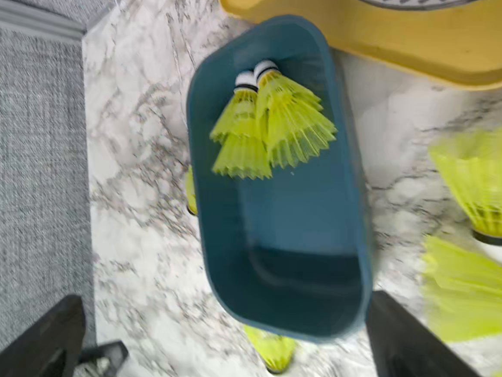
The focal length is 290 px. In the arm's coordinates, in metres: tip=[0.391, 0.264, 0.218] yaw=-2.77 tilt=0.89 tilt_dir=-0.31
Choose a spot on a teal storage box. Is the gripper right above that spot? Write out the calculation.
Teal storage box: at (284, 229)
Going straight down, the gripper lands at: (373, 236)
Error right in the image ~ -0.104 m
Error up in the image ~ -0.017 m, after correcting for the viewing angle (in raw pixels, the point is above the landing spot)
Image right, in the arm's axes = (cos(yaw), sin(yaw)) = (cos(-2.77), sin(-2.77)) = (-0.932, -0.363)
Image up, in the arm's axes = (-sin(yaw), cos(yaw)) = (0.363, -0.932)
Move = error right * image right + error up * image up = -0.104 * (-0.932, -0.363) + (-0.017) * (0.363, -0.932) = (0.091, 0.054) m
Goal = tip + move = (0.391, 0.264) + (0.091, 0.054) = (0.482, 0.318) m
Distance to move = sqrt(0.091**2 + 0.054**2) = 0.106 m
Lined up (within 0.02 m)? 0.106 >= 0.02, so no
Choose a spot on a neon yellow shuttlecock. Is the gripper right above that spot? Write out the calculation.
Neon yellow shuttlecock: at (275, 346)
Going straight down, the gripper lands at: (373, 236)
Error right in the image ~ -0.097 m
Error up in the image ~ -0.117 m
Image right, in the arm's axes = (cos(yaw), sin(yaw)) = (cos(-2.77), sin(-2.77)) = (-0.932, -0.363)
Image up, in the arm's axes = (-sin(yaw), cos(yaw)) = (0.363, -0.932)
Move = error right * image right + error up * image up = -0.097 * (-0.932, -0.363) + (-0.117) * (0.363, -0.932) = (0.048, 0.144) m
Goal = tip + move = (0.391, 0.264) + (0.048, 0.144) = (0.439, 0.408) m
Distance to move = sqrt(0.048**2 + 0.144**2) = 0.152 m
Lined up (within 0.02 m)? 0.152 >= 0.02, so no
